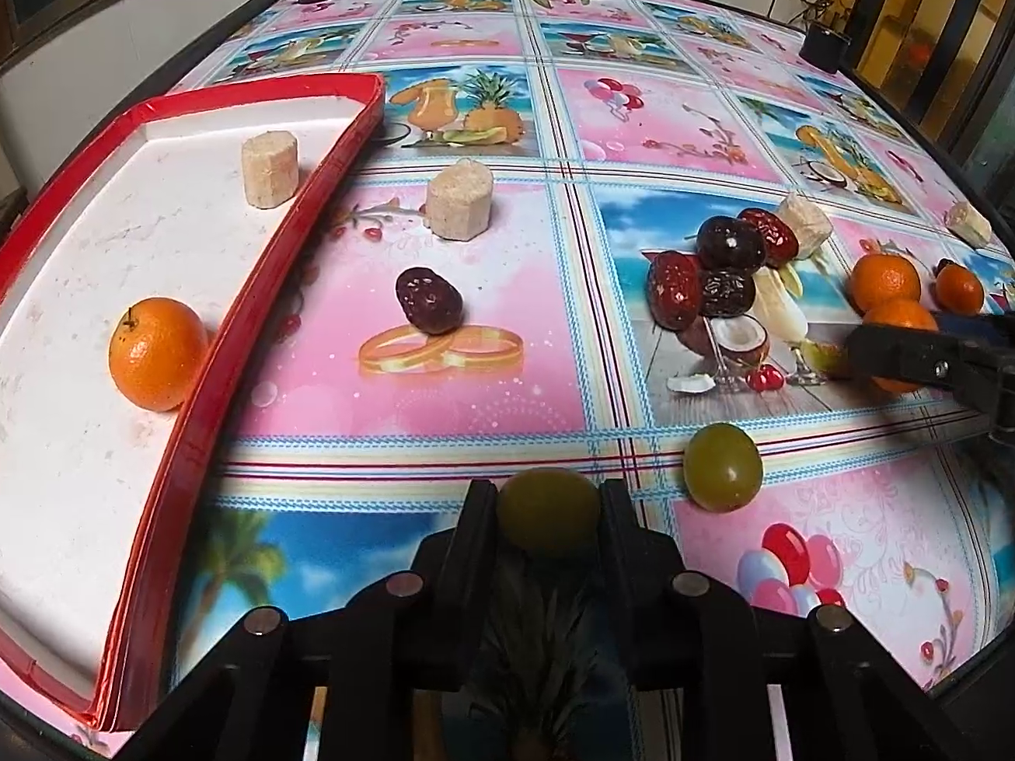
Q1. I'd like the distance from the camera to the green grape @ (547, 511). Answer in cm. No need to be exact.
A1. Somewhere near 11 centimetres.

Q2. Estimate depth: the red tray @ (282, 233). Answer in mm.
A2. 139 millimetres, roughly.

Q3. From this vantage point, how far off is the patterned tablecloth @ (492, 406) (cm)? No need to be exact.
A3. About 15 centimetres from the camera.

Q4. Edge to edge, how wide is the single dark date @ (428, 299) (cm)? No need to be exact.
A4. It measures about 2 centimetres.

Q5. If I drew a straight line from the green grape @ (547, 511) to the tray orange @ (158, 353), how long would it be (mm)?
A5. Straight line: 121 millimetres.

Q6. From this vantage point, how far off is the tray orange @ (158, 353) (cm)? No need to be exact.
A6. It's 11 centimetres away.

